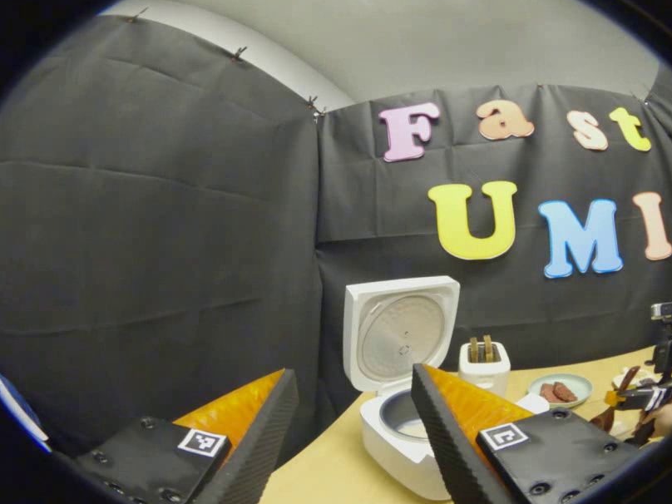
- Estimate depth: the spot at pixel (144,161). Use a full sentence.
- The distance from the camera to the spot at pixel (144,161) is 0.60 m.
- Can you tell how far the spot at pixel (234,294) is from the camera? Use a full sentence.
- The spot at pixel (234,294) lies at roughly 0.90 m from the camera.
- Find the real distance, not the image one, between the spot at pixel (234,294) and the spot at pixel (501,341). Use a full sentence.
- The distance separating the spot at pixel (234,294) and the spot at pixel (501,341) is roughly 1.04 m.
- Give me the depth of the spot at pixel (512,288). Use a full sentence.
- The z-distance from the camera to the spot at pixel (512,288) is 0.84 m.
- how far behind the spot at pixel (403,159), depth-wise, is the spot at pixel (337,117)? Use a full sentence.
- The front-to-back separation from the spot at pixel (403,159) back to the spot at pixel (337,117) is 0.28 m.
